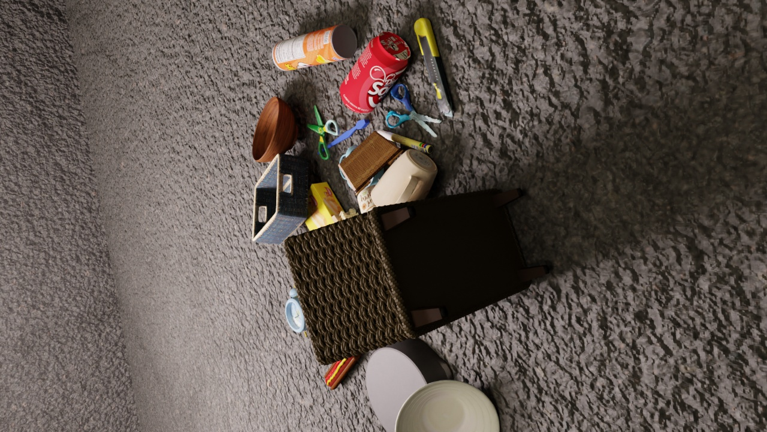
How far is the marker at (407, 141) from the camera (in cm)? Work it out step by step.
Edge pixels: (376, 132), (432, 150)
Actual size across the view ~ 10.3 cm
Size in pixels = sqrt((432 - 376)**2 + (150 - 132)**2) = 59 px
Focal length ~ 550 px
Distance from the camera = focal length * actual size / size in pixels = 550 * 10.3 / 59 = 96.0 cm
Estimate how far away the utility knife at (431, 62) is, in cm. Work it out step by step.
Edge pixels: (420, 17), (448, 117)
Actual size across the view ~ 16.9 cm
Size in pixels = sqrt((448 - 420)**2 + (117 - 17)**2) = 104 px
Distance from the camera = focal length * actual size / size in pixels = 550 * 16.9 / 104 = 89.4 cm
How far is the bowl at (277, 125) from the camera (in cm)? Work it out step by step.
Edge pixels: (280, 98), (259, 162)
Actual size across the view ~ 14.9 cm
Size in pixels = sqrt((280 - 259)**2 + (162 - 98)**2) = 67 px
Distance from the camera = focal length * actual size / size in pixels = 550 * 14.9 / 67 = 122.3 cm
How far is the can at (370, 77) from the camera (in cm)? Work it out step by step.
Edge pixels: (400, 37), (349, 109)
Actual size across the view ~ 15.5 cm
Size in pixels = sqrt((400 - 349)**2 + (109 - 37)**2) = 88 px
Distance from the camera = focal length * actual size / size in pixels = 550 * 15.5 / 88 = 96.9 cm
